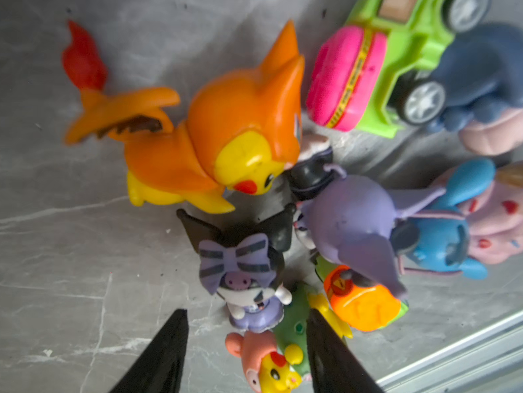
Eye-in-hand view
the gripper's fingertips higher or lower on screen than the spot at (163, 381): Higher.
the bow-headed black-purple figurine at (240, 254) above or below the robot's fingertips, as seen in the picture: Above.
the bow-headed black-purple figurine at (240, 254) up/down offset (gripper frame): Up 3 centimetres.
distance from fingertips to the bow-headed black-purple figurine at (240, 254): 3 centimetres.
